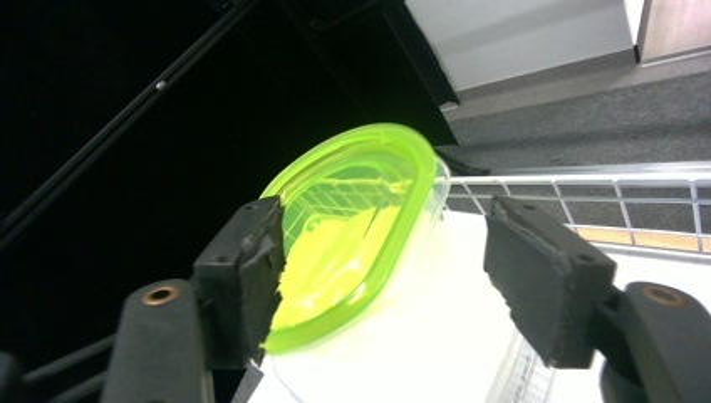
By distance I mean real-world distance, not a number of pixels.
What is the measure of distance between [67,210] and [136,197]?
0.152 m

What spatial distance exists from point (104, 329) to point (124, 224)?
0.946 ft

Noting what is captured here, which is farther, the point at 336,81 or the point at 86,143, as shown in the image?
the point at 336,81

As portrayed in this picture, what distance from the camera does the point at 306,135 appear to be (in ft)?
4.076

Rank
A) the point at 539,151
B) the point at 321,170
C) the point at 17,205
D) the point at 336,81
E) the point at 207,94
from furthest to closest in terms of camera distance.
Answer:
the point at 539,151
the point at 336,81
the point at 207,94
the point at 17,205
the point at 321,170

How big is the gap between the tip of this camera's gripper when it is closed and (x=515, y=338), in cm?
7.1

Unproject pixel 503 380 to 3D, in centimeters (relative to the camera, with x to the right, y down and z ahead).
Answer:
(5.4, 6.4, 12.9)

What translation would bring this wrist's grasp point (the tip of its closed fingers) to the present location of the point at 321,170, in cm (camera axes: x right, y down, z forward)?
(-2.6, -2.4, 7.1)

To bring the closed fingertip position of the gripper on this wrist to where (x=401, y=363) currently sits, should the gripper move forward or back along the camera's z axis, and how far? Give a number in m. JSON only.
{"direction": "forward", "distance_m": 0.038}

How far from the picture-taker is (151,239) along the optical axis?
3.318 feet

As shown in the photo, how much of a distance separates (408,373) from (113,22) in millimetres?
1137

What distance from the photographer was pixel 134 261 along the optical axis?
0.993 m

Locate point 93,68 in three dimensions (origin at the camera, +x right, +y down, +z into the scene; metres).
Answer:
(-0.659, -0.340, 0.912)

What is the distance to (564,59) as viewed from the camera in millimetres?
1499

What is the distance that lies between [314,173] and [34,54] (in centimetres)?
103.1

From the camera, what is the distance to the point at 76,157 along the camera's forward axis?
894mm

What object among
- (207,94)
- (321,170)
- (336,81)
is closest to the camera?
(321,170)

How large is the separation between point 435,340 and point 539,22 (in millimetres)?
1658

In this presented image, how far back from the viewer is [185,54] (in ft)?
3.208

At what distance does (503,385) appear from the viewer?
0.424ft

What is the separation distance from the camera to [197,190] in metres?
1.065

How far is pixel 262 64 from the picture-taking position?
1.141 meters

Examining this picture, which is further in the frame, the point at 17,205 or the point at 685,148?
the point at 685,148

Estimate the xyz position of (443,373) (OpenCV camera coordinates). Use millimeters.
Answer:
(34, 65, 137)

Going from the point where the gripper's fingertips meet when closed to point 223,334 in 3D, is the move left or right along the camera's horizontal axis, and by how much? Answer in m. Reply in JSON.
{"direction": "left", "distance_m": 0.036}

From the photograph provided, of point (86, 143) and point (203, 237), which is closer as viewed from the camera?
point (86, 143)

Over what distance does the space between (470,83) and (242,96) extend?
1.194m
